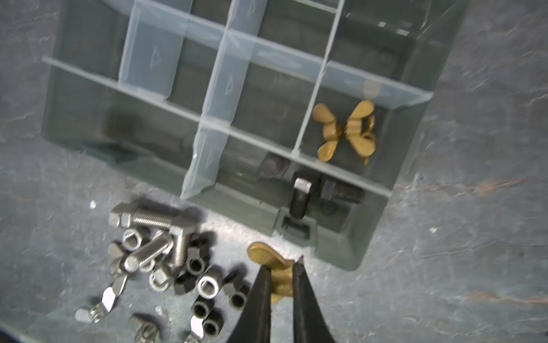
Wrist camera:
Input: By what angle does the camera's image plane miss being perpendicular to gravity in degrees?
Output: 12
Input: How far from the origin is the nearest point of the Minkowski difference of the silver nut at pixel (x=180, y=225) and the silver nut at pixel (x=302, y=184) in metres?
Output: 0.11
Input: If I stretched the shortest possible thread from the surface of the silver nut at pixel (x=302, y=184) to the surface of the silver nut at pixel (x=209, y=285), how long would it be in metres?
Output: 0.13
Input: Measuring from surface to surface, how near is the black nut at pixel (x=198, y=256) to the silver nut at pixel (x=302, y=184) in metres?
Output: 0.11
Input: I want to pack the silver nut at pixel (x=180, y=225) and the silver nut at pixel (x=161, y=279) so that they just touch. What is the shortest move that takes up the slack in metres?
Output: 0.04
